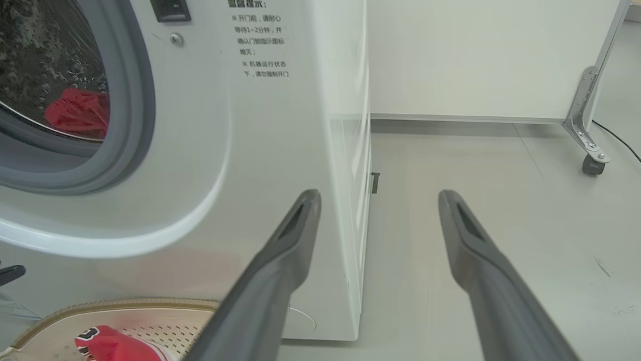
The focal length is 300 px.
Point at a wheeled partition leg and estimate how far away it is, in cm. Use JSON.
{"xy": [595, 160], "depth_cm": 71.1}
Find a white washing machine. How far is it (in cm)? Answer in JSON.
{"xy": [188, 52], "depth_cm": 19.2}
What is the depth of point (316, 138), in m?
0.210
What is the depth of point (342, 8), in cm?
23.7
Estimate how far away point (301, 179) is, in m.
0.233
